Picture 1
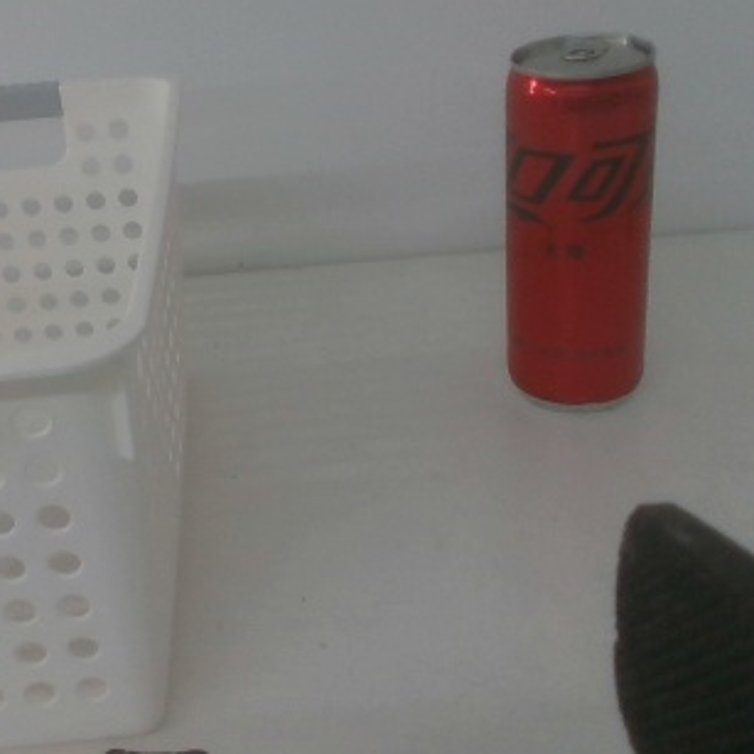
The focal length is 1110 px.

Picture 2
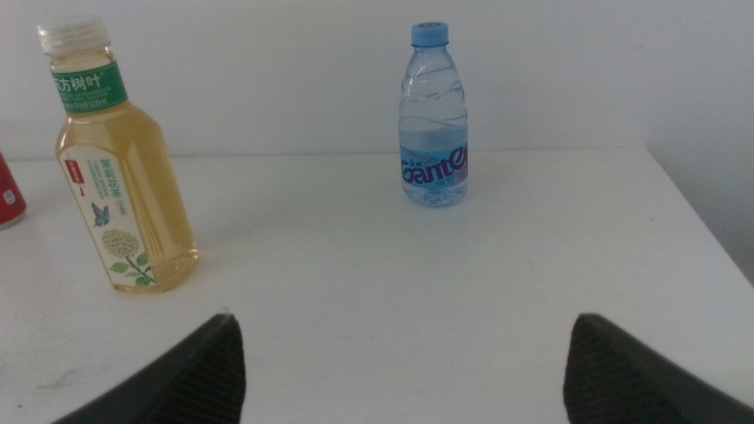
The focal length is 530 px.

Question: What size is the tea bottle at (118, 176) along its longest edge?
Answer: 20.2 cm

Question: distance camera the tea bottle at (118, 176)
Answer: 36.9 cm

